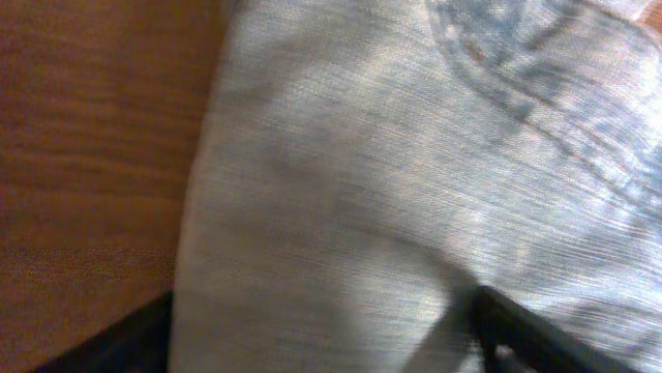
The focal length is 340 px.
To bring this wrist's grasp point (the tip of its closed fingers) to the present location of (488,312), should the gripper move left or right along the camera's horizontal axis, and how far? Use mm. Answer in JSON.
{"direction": "right", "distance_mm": 42}

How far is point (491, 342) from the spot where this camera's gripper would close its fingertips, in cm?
4.3

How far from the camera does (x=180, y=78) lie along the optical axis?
114 mm

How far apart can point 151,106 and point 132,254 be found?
0.159 feet

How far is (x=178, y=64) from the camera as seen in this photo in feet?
0.376

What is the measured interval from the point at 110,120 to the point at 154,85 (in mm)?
18

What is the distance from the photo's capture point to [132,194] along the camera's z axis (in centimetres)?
10.7

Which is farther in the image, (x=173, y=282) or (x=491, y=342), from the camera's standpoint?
(x=173, y=282)

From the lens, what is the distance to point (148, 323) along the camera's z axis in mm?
77

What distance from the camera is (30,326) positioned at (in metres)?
0.097

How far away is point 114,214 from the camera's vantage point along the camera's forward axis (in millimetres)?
105

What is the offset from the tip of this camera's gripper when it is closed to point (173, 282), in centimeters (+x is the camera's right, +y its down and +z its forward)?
(-4.9, -0.4, 1.0)

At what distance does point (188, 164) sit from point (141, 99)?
26 millimetres

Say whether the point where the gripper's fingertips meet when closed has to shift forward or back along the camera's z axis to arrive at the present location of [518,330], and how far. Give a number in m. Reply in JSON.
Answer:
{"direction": "back", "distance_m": 0.022}

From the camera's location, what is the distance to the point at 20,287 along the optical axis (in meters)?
0.097

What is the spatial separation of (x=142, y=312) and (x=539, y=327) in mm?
88

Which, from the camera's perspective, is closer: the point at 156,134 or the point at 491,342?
the point at 491,342

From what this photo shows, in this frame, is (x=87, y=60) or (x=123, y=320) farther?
(x=87, y=60)

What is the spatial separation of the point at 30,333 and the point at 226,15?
11.7cm

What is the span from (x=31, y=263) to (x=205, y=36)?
90mm

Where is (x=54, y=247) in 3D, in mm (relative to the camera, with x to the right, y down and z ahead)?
(-84, 18, 100)

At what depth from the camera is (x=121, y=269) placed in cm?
10.3

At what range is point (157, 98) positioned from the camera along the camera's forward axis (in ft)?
0.367

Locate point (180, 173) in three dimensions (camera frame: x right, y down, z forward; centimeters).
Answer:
(-5.0, -0.4, 11.0)

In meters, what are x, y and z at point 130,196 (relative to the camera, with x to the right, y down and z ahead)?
(-0.064, 0.003, 0.106)
